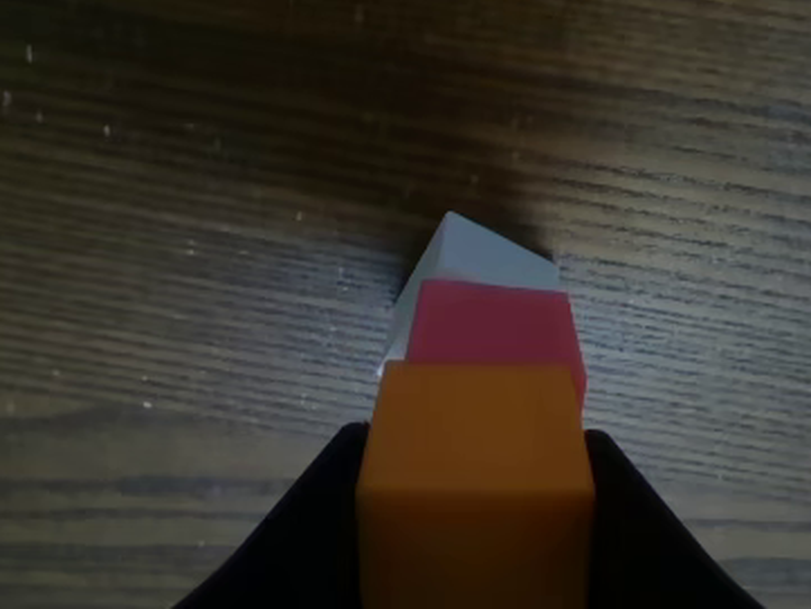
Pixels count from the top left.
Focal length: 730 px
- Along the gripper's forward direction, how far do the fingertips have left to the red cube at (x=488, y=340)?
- 22 mm.
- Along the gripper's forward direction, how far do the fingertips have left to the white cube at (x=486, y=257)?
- 51 mm.
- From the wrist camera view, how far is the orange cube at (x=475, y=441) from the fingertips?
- 13 mm.
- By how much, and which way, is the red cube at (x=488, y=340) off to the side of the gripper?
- Right 2 mm.
